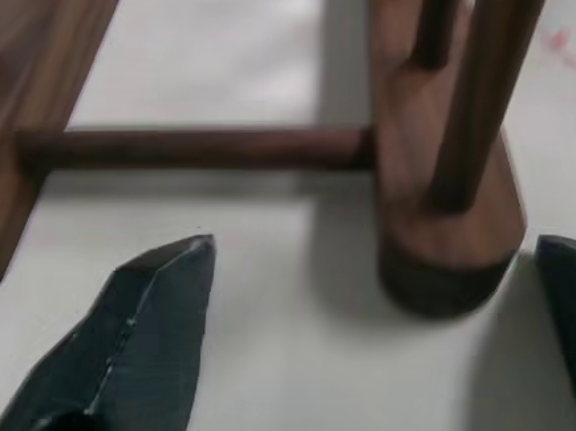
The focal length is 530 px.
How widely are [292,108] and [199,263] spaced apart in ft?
0.171

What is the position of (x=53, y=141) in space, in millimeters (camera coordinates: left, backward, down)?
(50, -116, -16)

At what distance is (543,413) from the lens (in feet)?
0.273

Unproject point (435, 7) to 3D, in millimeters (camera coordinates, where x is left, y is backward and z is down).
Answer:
(-30, -103, -42)

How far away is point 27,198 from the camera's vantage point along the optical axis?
11.7 cm

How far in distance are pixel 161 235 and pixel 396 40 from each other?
6.9cm

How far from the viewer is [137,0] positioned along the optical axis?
16.5 centimetres

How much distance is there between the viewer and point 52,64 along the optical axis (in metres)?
0.129

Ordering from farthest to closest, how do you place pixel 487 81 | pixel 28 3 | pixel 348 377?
pixel 28 3 > pixel 348 377 > pixel 487 81

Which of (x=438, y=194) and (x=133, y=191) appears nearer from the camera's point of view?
(x=438, y=194)

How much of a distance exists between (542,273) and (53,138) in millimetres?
104

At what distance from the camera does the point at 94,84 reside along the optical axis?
0.142 metres

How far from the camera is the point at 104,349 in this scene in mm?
65

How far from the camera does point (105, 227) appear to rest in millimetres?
113

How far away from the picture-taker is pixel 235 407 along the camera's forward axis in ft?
0.294

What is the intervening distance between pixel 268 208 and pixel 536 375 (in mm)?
61

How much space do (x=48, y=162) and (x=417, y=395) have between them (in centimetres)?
9.0

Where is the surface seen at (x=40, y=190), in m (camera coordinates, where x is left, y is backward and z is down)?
(0.056, -0.122, -0.006)

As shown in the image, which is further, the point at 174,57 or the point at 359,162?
the point at 174,57

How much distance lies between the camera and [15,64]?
0.405ft

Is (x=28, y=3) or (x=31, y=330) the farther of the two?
(x=28, y=3)

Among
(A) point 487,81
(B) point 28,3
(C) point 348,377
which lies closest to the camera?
(A) point 487,81

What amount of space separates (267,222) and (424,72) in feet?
0.154
